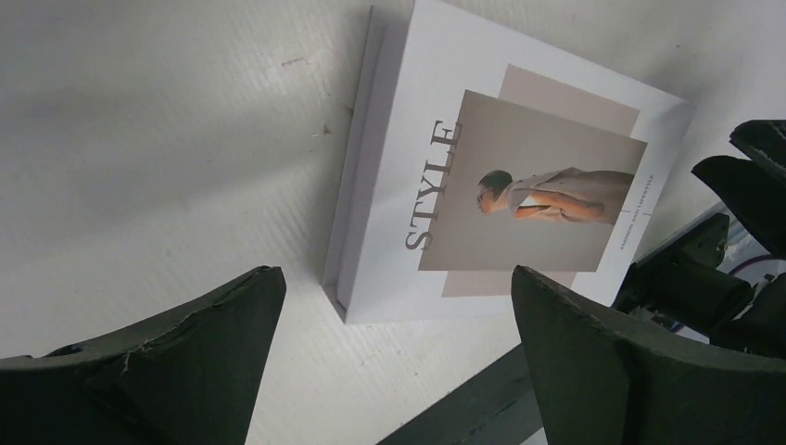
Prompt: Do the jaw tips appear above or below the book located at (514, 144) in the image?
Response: below

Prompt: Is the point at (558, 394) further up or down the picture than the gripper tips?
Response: down

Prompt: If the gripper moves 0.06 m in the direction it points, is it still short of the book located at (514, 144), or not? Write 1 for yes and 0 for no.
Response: 1

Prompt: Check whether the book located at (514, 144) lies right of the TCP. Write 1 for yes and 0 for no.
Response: 1

